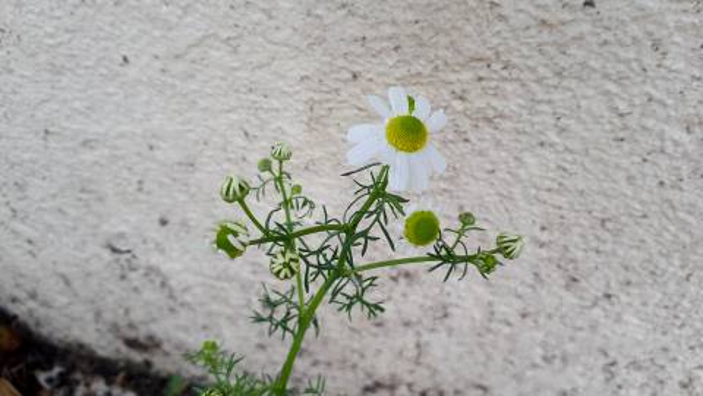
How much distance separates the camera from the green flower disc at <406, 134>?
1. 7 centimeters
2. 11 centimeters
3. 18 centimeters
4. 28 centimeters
3. 18 centimeters
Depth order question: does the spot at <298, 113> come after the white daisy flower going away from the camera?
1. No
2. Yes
2. Yes
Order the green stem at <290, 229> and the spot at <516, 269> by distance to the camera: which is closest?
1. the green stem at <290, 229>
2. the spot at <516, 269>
1. the green stem at <290, 229>
